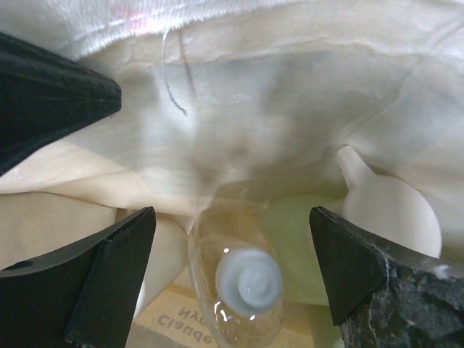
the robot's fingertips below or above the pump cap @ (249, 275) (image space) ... above
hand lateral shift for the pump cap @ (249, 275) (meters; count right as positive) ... +0.007
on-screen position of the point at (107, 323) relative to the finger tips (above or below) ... below
